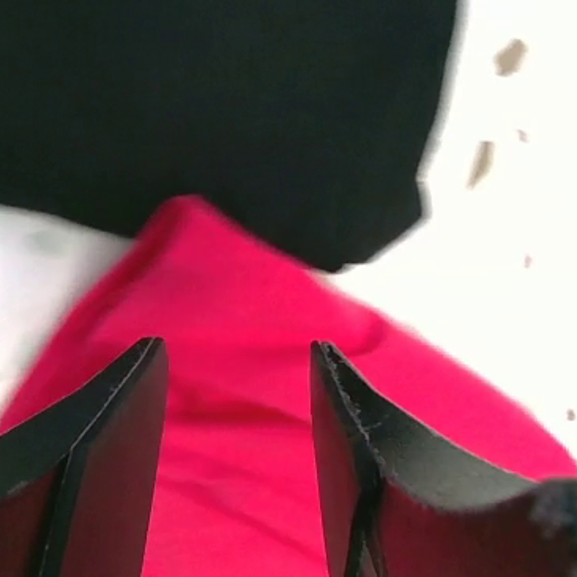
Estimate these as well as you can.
remaining end effector advance to the black shirt at (x=103, y=38) (centimeters): 9.1
the black shirt at (x=103, y=38) horizontal offset from tool tip (centimeters; count right as positive): -4.2
